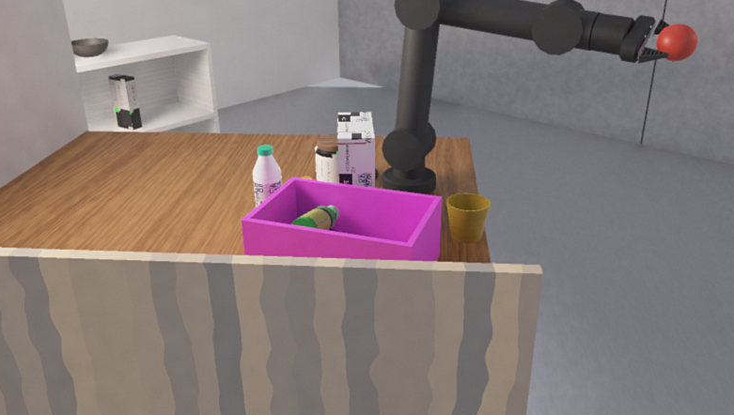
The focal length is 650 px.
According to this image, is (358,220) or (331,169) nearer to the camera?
(358,220)

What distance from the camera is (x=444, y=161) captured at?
1675 mm

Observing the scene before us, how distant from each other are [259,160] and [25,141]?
2.424 ft

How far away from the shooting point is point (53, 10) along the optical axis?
1740mm

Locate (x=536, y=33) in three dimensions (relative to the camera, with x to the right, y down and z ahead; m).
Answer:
(0.331, -0.341, 1.262)

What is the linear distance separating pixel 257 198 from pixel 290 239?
0.263 meters

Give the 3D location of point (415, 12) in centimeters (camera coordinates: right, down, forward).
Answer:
(9.8, -39.1, 129.5)

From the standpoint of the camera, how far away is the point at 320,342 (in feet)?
2.696

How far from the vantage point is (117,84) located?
219.6cm

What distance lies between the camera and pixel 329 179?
1.498 meters

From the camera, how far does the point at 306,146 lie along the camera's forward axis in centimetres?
179.0

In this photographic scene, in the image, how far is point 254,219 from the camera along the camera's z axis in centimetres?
110.2

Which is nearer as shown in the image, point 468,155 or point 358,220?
point 358,220

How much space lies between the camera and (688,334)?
8.016ft

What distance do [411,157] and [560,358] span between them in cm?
126.1

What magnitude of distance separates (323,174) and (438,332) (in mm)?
759
